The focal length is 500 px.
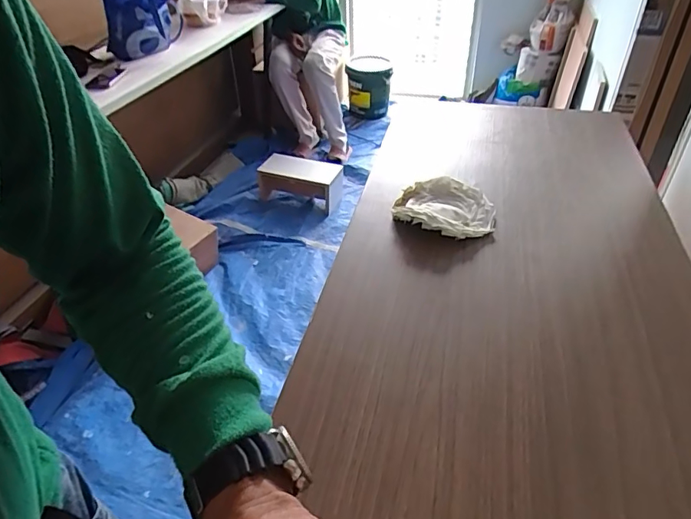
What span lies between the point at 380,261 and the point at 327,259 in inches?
48.49

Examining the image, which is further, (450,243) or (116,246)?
(450,243)

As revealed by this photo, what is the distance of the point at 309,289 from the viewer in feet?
6.36

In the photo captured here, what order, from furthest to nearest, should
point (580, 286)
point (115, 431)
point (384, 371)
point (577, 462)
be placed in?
point (115, 431)
point (580, 286)
point (384, 371)
point (577, 462)

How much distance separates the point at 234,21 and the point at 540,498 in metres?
2.15

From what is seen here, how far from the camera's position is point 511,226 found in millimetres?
878

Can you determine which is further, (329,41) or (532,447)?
(329,41)

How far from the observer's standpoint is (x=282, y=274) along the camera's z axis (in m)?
1.99

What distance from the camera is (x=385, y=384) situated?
0.62 meters

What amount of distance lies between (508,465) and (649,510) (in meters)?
0.14

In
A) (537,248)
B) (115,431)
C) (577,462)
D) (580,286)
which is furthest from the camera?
(115,431)

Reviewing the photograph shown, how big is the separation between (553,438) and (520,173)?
0.62m

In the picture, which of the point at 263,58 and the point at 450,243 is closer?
the point at 450,243

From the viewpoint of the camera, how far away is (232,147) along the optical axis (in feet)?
9.04

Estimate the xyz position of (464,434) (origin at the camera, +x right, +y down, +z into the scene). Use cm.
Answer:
(13.6, 20.0, 56.6)

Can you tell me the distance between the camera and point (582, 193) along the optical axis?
3.216ft

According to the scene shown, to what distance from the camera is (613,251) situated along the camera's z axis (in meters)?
0.81

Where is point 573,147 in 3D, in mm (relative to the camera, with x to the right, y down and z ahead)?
(495, -242, 1077)

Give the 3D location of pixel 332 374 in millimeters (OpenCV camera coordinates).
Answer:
(-17, 149, 644)

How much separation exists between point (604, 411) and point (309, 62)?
227.8 cm

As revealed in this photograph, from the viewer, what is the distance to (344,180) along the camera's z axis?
8.226 ft

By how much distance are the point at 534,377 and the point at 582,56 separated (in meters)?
2.11

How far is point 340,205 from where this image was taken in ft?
7.71
